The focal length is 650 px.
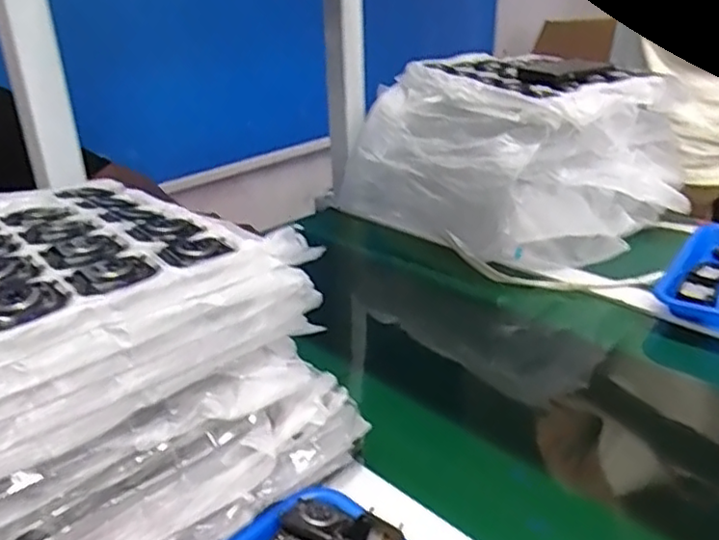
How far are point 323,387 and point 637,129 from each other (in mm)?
596

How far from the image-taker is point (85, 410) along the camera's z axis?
35.6 centimetres

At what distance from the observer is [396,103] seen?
89.1cm

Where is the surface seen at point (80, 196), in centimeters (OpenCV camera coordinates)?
(-22.9, -6.1, 53.4)

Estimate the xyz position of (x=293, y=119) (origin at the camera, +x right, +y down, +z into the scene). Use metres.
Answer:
(-0.152, -0.347, 1.496)

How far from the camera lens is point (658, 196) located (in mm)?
853

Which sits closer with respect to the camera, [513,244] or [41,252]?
[41,252]

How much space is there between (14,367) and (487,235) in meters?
0.56

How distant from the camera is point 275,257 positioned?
417 mm

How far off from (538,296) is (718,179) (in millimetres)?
424

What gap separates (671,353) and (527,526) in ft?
2.36

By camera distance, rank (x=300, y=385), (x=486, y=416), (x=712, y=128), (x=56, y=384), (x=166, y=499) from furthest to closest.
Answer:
1. (x=486, y=416)
2. (x=712, y=128)
3. (x=300, y=385)
4. (x=166, y=499)
5. (x=56, y=384)

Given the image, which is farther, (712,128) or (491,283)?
(712,128)

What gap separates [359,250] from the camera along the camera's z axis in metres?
1.00

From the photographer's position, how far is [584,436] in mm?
1235

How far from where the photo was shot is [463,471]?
1.31 m

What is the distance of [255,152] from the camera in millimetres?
1501

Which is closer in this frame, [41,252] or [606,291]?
[41,252]

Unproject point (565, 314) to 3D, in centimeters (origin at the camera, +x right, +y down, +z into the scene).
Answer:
(28.3, 6.2, 89.5)

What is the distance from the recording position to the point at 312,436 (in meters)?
0.45

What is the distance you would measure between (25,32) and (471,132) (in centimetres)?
51.2

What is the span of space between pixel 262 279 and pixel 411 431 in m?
0.94

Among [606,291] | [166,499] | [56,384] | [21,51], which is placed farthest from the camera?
[606,291]
